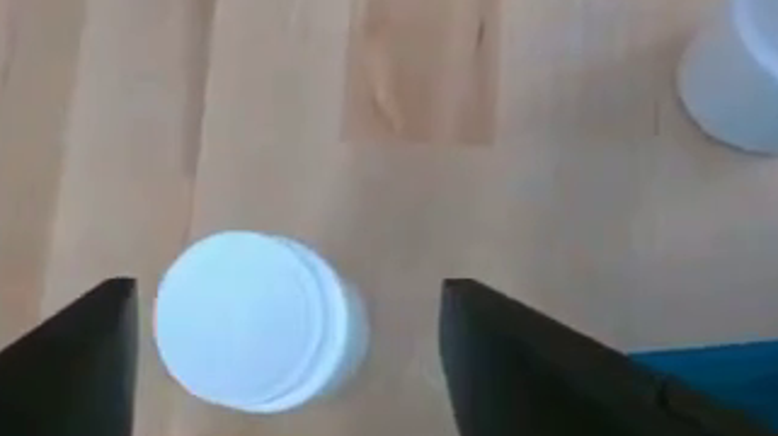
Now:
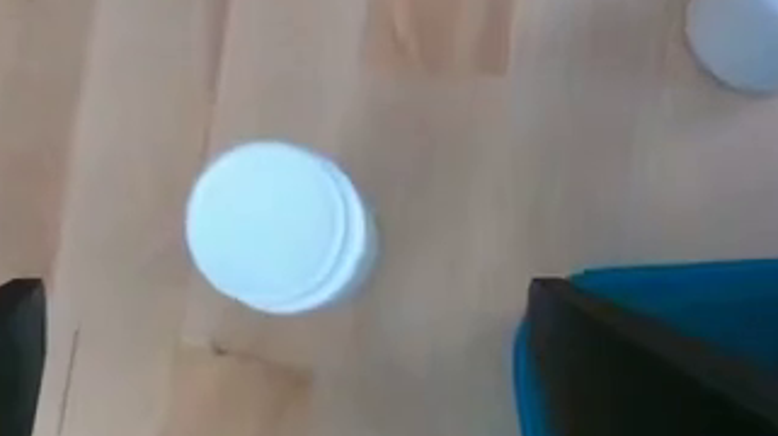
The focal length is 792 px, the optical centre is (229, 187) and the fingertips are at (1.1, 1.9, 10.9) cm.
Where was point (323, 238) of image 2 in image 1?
[301, 330]
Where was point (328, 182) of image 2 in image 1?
[304, 272]
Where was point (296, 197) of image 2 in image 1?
[270, 287]
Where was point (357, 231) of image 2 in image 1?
[339, 322]
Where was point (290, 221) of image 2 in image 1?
[264, 313]
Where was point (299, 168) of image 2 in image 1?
[271, 256]
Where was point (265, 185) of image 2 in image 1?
[234, 275]
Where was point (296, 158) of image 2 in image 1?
[268, 246]
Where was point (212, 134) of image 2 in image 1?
[192, 218]
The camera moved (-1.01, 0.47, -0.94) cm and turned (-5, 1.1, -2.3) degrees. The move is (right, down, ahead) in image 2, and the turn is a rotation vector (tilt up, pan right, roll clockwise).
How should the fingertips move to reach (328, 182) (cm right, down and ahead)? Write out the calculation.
In image 1: (304, 272)
Lens distortion: small
Without the rotation = (304, 272) rotated by (5, -1.1, 2.3) degrees = (286, 205)
Parallax in x = 286 - 328 = -42 px
Pixels from centre = 286 - 229 = 57 px
Depth = (focal length * move right - pixels from centre * move ahead) / parallax = (792 * (-1.01) - 57 * (-0.94)) / (-42) = (-799.92 - (-53.58)) / (-42) = -746.34 / (-42) = 17.8 cm
Right of the camera = (x - centre x) * depth / focal length = (328 - 229) * 17.8 / 792 = 2.2 cm
Down from the camera = (y - centre y) * depth / focal length = (182 - 187) * 17.8 / 792 = -0.1 cm
From the fingertips = (right, down, depth) - fingertips = (2.2, -0.1, 17.8) - (1.1, 1.9, 10.9) = (1.1, -2.0, 6.9) cm
If I closed now, would that point be between the fingertips? no
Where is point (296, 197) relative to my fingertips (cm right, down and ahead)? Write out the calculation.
In image 1: (270, 287)
Lens distortion: small
Without the rotation = (270, 287) rotated by (5, -1.1, 2.3) degrees = (252, 219)
Parallax in x = 252 - 296 = -44 px
Pixels from centre = 252 - 229 = 23 px
Depth = (focal length * move right - pixels from centre * move ahead) / parallax = (792 * (-1.01) - 23 * (-0.94)) / (-44) = (-799.92 - (-21.62)) / (-44) = -778.3 / (-44) = 17.7 cm
Right of the camera = (x - centre x) * depth / focal length = (296 - 229) * 17.7 / 792 = 1.5 cm
Down from the camera = (y - centre y) * depth / focal length = (197 - 187) * 17.7 / 792 = 0.2 cm
From the fingertips = (right, down, depth) - fingertips = (1.5, 0.2, 17.7) - (1.1, 1.9, 10.9) = (0.4, -1.7, 6.8) cm
If I closed now, would that point be between the fingertips? no
